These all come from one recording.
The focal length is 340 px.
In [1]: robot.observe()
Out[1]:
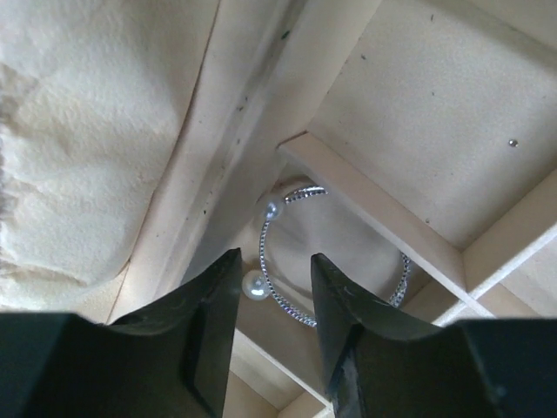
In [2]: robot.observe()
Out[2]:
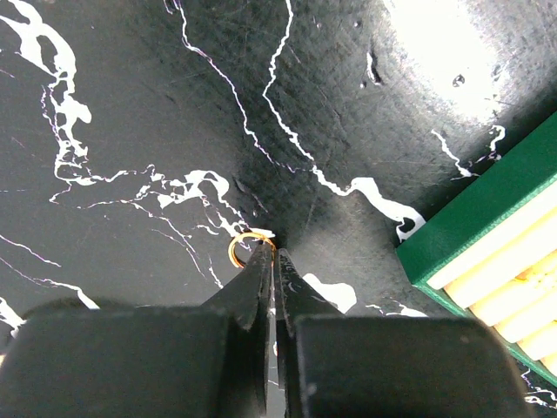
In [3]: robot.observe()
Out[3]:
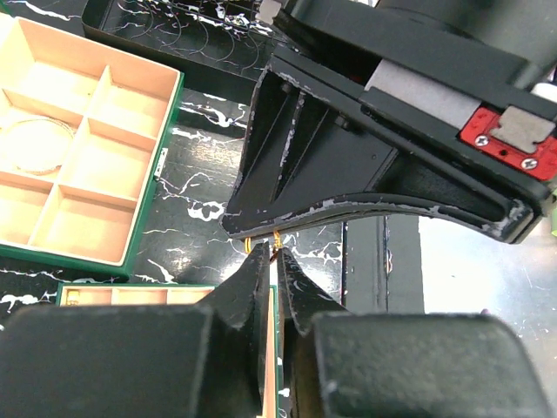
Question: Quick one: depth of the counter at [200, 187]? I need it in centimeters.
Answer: 41

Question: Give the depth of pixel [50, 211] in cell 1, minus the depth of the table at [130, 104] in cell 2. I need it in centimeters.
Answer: -4

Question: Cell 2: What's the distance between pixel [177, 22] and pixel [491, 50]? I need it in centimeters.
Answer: 10

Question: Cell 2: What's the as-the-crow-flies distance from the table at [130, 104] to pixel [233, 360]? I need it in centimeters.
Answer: 11

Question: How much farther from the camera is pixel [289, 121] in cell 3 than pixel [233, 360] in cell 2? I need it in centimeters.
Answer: 9

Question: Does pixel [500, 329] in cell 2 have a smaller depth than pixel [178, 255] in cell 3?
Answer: Yes

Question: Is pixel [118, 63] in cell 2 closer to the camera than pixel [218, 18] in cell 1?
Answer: No

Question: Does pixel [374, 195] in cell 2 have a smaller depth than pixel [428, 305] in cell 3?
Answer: Yes

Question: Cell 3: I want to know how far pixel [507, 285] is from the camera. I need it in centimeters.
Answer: 52

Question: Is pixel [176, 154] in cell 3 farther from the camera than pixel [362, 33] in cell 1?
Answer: Yes

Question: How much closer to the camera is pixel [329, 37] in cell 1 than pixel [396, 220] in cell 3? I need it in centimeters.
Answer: 39

